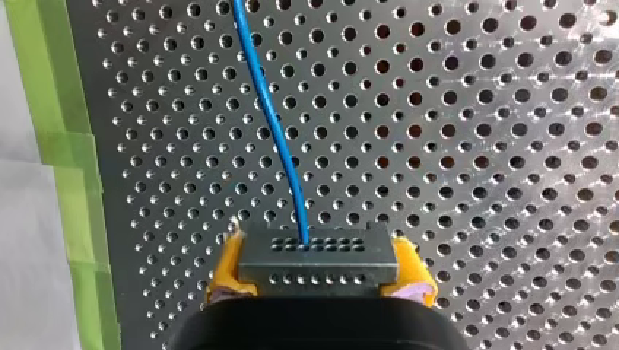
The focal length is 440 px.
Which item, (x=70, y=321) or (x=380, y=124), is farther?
(x=70, y=321)

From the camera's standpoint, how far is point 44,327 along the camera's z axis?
1.331 feet

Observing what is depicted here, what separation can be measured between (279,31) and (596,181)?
0.213 metres

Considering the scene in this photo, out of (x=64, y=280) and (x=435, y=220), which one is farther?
(x=64, y=280)

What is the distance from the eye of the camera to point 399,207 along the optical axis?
0.297 meters

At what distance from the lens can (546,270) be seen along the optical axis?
0.938 ft

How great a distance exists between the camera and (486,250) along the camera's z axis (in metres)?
0.291

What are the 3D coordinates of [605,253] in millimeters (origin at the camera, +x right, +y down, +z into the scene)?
(183, 41, 275)

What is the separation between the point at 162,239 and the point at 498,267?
0.245m

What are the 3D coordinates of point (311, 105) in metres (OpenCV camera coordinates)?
(0.000, -0.053, 0.287)

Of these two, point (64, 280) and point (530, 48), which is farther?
point (64, 280)

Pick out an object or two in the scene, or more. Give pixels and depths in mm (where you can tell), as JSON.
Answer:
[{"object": "blue cable", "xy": [282, 137]}, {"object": "dark grey connector", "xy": [317, 255], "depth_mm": 111}]

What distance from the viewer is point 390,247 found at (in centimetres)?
11.4

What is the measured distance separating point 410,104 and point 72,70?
9.43 inches

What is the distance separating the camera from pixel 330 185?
30.0cm

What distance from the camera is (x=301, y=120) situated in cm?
29.3

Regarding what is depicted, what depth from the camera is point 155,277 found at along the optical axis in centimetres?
35.5

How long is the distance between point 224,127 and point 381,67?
11.3cm
